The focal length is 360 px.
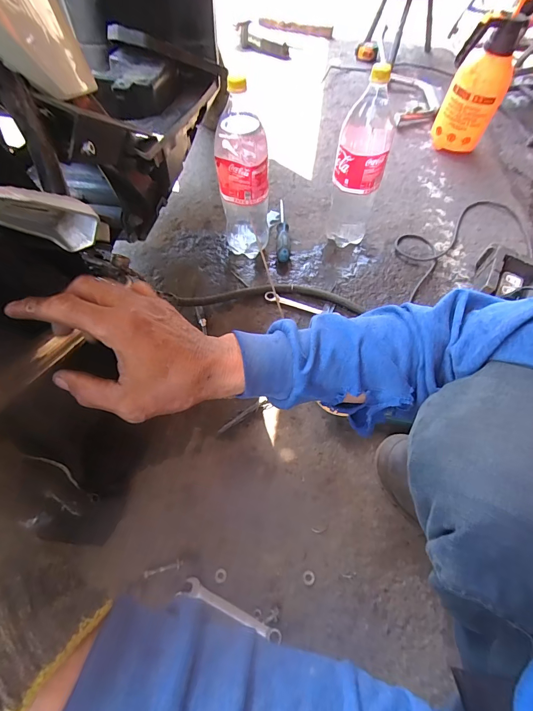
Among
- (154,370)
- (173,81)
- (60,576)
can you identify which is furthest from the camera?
(173,81)

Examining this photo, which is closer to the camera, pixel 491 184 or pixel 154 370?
pixel 154 370

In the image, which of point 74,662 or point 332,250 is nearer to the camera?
point 74,662

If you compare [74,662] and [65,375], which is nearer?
[74,662]

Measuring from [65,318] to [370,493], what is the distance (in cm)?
50.4

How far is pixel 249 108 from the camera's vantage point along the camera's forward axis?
1.623m

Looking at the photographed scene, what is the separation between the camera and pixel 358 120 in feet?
2.157

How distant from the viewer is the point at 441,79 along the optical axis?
4.143ft

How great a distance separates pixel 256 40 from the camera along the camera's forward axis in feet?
4.330

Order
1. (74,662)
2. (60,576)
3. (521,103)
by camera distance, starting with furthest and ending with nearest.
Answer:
(521,103), (60,576), (74,662)

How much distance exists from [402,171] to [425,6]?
0.855 metres

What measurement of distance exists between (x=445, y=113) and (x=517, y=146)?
1.411ft

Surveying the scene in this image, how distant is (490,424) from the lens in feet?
0.676

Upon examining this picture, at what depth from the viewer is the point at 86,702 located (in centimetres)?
14.6

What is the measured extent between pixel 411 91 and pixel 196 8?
90.8 cm

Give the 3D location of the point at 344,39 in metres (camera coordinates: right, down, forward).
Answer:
(0.321, -1.308, 1.476)

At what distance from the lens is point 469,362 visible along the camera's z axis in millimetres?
269

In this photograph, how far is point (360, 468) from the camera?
0.583 m

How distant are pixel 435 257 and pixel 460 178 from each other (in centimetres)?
36.0

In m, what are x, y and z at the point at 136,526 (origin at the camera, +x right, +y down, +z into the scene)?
(-0.197, 0.260, 0.542)

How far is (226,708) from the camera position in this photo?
162 millimetres

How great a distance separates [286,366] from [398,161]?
3.277 ft

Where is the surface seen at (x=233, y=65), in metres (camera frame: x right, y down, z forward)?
(-0.131, -1.158, 1.424)
